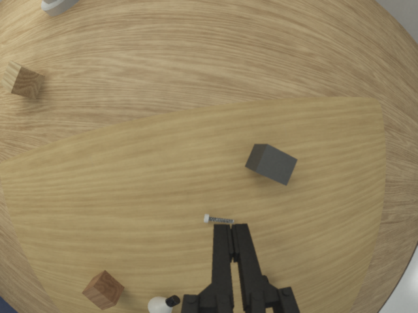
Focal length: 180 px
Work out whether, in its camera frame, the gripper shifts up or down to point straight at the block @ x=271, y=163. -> Up.
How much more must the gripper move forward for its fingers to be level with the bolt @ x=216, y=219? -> 2.7cm.
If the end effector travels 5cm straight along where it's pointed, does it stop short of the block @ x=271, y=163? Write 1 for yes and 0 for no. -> 0
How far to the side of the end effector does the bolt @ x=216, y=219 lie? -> Left by 0.8cm.
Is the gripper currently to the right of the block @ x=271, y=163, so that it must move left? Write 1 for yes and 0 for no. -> 0
